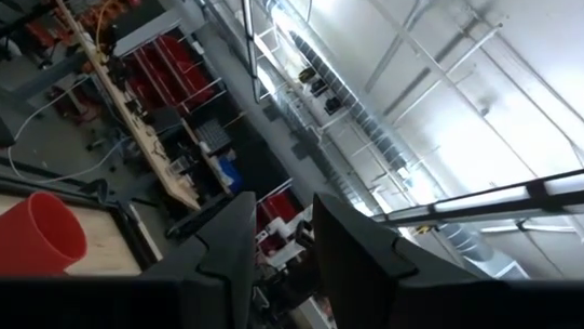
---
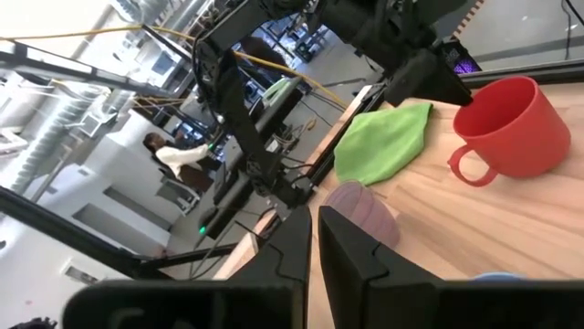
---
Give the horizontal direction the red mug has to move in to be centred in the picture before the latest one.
right
